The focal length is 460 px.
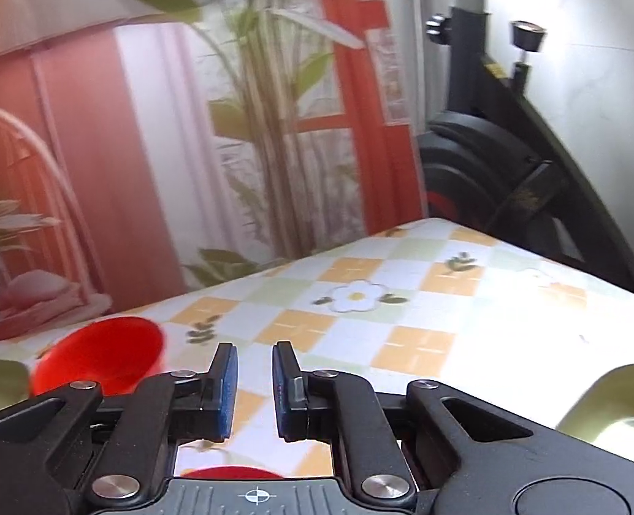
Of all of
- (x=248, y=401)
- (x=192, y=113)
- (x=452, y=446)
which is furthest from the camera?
(x=192, y=113)

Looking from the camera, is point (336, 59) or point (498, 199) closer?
point (336, 59)

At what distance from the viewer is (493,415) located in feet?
0.258

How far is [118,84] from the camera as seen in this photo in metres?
0.502

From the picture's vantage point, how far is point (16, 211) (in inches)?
19.82

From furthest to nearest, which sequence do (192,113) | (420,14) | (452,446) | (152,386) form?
(420,14), (192,113), (152,386), (452,446)

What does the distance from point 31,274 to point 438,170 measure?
68.6cm

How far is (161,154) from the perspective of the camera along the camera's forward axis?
56.5 cm

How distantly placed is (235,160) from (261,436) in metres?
0.408

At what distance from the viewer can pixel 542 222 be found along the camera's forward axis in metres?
0.643

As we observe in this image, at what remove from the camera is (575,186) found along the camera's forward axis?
57.6cm

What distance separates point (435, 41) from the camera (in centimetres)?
69.8

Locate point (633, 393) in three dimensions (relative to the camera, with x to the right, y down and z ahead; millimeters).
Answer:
(220, 93, 249)

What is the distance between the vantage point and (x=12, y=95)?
1.441ft

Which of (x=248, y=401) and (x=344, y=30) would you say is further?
(x=344, y=30)

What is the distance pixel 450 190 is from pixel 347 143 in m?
0.243

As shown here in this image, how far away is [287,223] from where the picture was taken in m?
0.669

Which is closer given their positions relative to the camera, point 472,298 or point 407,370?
point 407,370

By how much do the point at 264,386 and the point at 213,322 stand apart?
0.396 feet

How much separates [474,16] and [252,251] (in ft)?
1.654

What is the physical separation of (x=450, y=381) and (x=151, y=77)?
48.2 centimetres

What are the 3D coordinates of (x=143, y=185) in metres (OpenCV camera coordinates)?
(-0.227, -0.095, 0.570)

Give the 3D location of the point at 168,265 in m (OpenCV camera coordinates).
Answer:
(-0.209, 0.012, 0.624)
